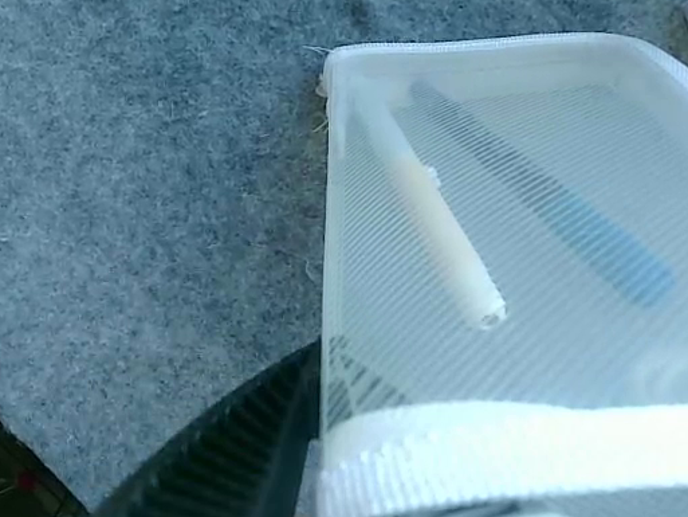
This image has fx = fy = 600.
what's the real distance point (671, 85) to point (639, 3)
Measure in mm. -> About 36 millimeters.
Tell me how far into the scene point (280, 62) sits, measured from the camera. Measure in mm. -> About 247 millimeters.
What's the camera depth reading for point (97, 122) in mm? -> About 253 millimeters.
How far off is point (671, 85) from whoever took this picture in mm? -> About 231 millimeters.
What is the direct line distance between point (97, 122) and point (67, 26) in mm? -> About 40 millimeters.
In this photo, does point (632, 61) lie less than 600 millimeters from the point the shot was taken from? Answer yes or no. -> Yes.
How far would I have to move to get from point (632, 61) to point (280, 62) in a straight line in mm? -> About 137 millimeters.
